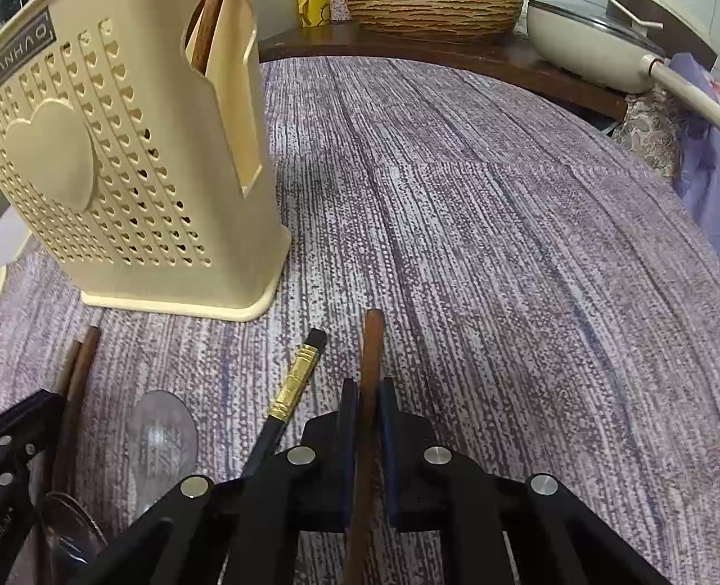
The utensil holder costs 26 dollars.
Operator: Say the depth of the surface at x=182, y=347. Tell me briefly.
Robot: I'd say 0.142 meters.
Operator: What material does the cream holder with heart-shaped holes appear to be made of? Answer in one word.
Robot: Plastic
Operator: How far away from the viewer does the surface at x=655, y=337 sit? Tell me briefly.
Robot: 0.133 meters.
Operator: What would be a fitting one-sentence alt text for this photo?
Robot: A black robotic gripper reaches over a table with a streaked cloth, near chopsticks, a spoon and a cream utensil holder.
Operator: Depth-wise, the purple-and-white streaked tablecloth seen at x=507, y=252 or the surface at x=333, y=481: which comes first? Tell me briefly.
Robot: Looks like the surface at x=333, y=481.
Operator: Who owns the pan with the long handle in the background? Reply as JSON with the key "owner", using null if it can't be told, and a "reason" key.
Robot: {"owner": null, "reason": "The photo does not show who owns the pan."}
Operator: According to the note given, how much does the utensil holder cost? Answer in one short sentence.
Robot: The utensil holder costs 26 dollars.
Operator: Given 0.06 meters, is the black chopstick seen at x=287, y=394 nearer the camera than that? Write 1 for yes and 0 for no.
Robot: 0
